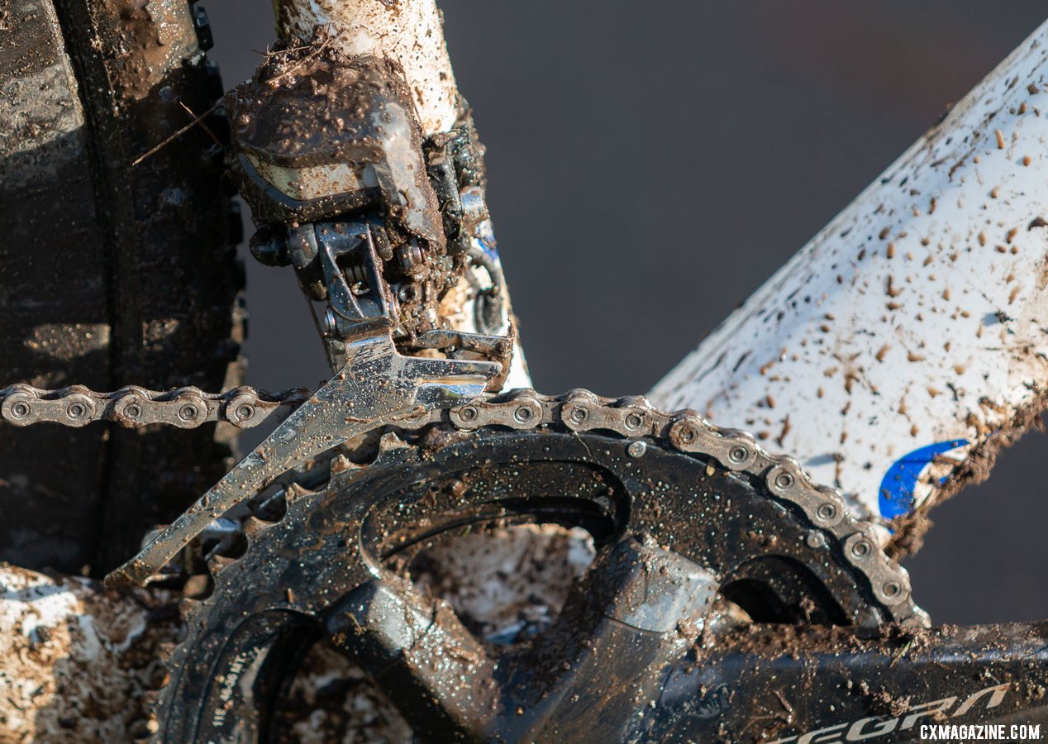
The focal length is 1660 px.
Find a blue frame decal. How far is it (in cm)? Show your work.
Pixel: (908, 478)
Endpoints: (880, 515), (950, 439)
Size in pixels = sqrt((950 - 880)^2 + (515 - 439)^2) = 103 px
Physical size ≈ 2.6 cm
Depth = focal length * physical size / size in pixels = 1660 * 2.6 / 103 = 41.9 cm
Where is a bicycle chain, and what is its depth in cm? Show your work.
Pixel: (727, 456)
Endpoints: (450, 410), (929, 619)
Size in pixels = sqrt((929 - 450)^2 + (619 - 410)^2) = 523 px
Physical size ≈ 11.6 cm
Depth = focal length * physical size / size in pixels = 1660 * 11.6 / 523 = 36.8 cm
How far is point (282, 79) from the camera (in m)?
0.361
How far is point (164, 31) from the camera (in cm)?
39.3
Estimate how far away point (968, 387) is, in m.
0.414
